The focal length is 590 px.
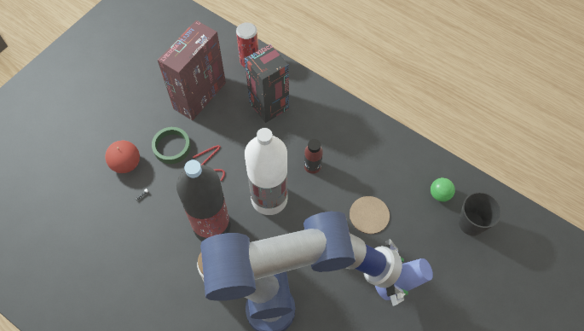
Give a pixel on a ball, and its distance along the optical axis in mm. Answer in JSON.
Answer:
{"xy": [442, 189], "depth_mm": 1376}

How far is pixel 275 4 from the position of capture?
287.0cm

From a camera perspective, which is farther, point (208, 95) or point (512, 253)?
point (208, 95)

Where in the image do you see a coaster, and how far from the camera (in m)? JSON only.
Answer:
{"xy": [369, 215], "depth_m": 1.400}

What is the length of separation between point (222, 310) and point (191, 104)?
0.51 meters

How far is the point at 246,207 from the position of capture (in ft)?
4.63

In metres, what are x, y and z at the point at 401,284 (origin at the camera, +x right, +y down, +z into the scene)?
(0.225, 0.243, 1.206)

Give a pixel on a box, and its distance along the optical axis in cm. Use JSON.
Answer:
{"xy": [268, 83], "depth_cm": 137.0}

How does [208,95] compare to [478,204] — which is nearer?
[478,204]

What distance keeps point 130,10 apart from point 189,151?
50.3 centimetres

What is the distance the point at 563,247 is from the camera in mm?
1370

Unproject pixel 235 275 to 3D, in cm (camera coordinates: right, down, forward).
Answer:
(-8.9, 17.4, 93.1)

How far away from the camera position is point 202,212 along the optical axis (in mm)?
1204

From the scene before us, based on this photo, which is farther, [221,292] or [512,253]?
[512,253]

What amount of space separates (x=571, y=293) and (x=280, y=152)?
0.74 m

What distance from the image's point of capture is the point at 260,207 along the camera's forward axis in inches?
54.13

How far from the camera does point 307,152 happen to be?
138.1cm

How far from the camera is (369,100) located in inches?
103.27

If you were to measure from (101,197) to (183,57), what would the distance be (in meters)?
0.39

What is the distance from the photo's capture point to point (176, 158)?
56.93 inches
